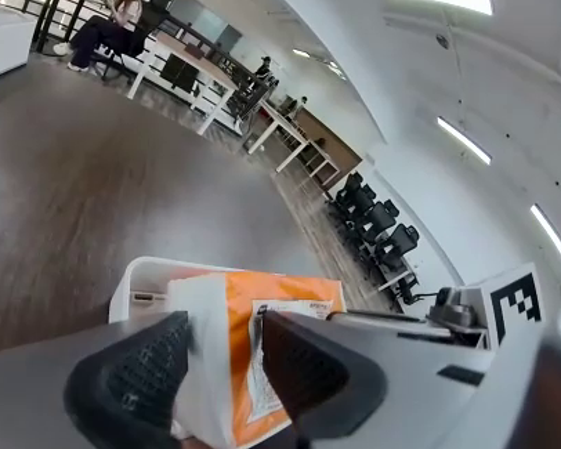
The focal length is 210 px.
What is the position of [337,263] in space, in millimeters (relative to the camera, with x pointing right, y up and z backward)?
(834, -555, -3068)

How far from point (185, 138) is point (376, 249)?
154.48 inches

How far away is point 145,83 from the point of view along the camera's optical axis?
207.2 centimetres

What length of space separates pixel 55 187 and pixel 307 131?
20.977 ft

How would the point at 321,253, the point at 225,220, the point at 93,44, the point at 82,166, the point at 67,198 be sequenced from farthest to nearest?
the point at 321,253, the point at 93,44, the point at 225,220, the point at 82,166, the point at 67,198

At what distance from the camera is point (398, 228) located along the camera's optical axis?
11.376 feet

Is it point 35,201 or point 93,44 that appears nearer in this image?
point 35,201

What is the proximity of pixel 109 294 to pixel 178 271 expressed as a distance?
66 mm

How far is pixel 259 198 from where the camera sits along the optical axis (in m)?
0.471

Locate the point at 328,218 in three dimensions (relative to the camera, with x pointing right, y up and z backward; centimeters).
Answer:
(94.1, 10.5, -420.3)

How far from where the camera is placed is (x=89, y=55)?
1113 mm

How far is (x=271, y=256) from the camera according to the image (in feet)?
1.167

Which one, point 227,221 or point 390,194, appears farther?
point 390,194

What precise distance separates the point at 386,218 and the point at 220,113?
3.373 meters

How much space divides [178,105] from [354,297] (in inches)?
138.98

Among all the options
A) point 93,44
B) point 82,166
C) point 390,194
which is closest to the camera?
point 82,166

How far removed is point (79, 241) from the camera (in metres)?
0.124

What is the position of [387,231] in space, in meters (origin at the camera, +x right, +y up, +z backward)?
(2.143, -0.148, -4.165)

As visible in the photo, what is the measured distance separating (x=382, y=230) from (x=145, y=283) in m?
4.012

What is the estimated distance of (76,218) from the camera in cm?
13.1

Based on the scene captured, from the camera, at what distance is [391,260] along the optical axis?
11.552 ft

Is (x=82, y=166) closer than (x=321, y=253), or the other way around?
(x=82, y=166)

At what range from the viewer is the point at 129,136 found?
0.839ft
